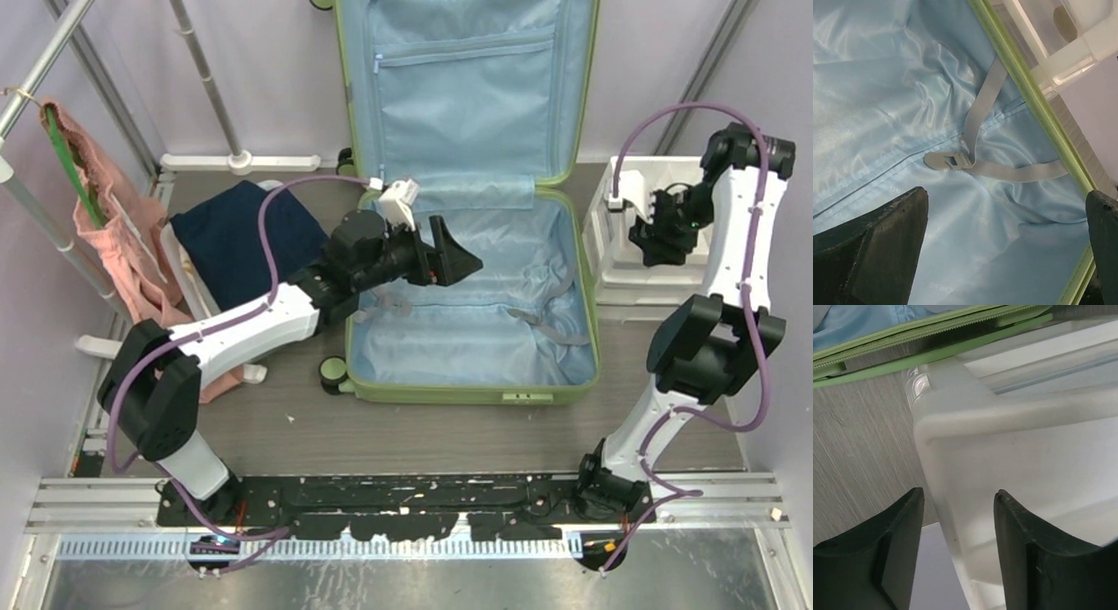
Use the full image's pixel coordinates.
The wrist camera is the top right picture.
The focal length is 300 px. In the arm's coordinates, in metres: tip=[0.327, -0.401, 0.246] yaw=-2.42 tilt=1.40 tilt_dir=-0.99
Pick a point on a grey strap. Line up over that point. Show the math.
Grey strap: pixel (945, 160)
Spot straight below the gripper: (869, 251)
Gap right in the picture: about 0.069 m
Gap up in the picture: about 0.119 m
Picture right, in the arm's axes = (cos(yaw), sin(yaw)) = (cos(-2.42), sin(-2.42)) = (-0.751, -0.661)
Picture up, in the arm's axes = (-sin(yaw), cos(yaw)) = (0.661, -0.751)
Move = gap right * picture right + gap up * picture up = 0.069 * (-0.751, -0.661) + 0.119 * (0.661, -0.751) = (0.027, -0.135) m
Target = tip + move = (0.327, -0.401) + (0.027, -0.135) = (0.354, -0.536) m
Distance to move = sqrt(0.027^2 + (-0.135)^2) = 0.138 m
Already lined up (within 0.02 m)? 0.138 >= 0.02, so no
